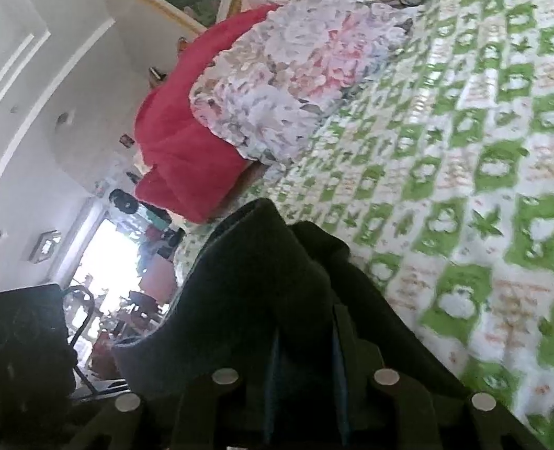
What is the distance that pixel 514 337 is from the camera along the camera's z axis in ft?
0.366

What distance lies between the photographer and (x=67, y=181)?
10.696 ft

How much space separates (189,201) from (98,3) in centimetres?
217.6

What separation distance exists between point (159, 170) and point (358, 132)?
0.437 metres

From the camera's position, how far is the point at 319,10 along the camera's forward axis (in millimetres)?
498

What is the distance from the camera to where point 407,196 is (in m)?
0.257

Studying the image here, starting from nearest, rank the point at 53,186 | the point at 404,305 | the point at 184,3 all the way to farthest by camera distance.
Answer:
1. the point at 404,305
2. the point at 184,3
3. the point at 53,186

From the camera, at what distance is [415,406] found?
0.206 feet

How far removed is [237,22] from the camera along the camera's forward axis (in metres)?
0.670

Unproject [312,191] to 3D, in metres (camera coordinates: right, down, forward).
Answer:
(0.050, -0.048, 0.455)

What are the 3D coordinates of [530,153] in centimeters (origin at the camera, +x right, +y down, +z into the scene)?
(16.0, -4.8, 15.5)

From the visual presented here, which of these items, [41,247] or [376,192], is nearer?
[376,192]

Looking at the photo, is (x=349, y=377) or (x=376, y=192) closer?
(x=349, y=377)

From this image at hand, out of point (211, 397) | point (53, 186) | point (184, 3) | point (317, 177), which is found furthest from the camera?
point (53, 186)

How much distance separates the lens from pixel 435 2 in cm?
37.0

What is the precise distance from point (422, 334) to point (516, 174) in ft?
0.383

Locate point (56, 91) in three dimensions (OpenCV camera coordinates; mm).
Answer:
(-1815, -1083, 1999)

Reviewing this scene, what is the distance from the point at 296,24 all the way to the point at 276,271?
580 mm

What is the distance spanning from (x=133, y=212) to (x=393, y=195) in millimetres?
3182

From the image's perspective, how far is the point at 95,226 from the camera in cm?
414.3

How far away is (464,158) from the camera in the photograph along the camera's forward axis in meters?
0.213

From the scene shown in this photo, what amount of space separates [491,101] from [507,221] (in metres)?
0.128

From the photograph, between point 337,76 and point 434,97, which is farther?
point 337,76
